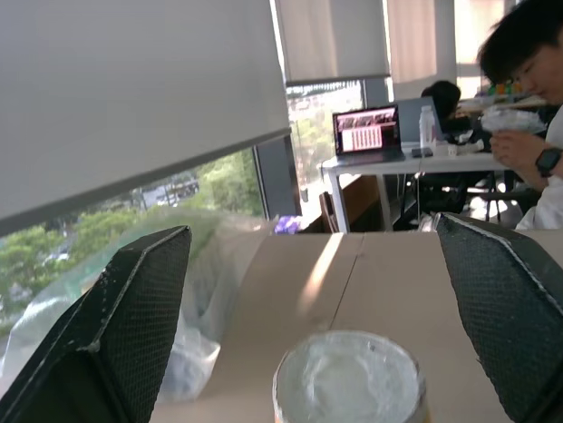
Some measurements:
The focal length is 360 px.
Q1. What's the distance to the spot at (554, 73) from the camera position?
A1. 87.1cm

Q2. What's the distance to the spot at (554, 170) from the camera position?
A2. 86.9cm

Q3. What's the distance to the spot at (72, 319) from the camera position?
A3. 6.0cm

